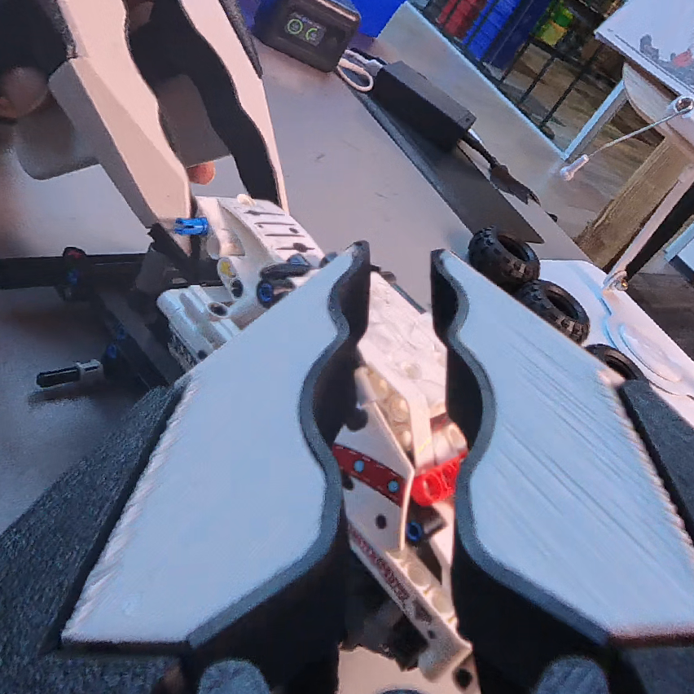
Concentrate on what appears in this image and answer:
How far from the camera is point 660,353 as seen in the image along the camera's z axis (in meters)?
0.51

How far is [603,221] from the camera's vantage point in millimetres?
2608

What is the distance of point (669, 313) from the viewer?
3.02m

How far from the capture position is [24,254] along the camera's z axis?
0.863 ft

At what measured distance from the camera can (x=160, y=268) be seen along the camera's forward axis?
22.0cm

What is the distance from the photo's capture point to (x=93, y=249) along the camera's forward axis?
0.28 metres

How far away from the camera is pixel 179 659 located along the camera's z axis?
0.07 metres

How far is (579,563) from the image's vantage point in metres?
0.07
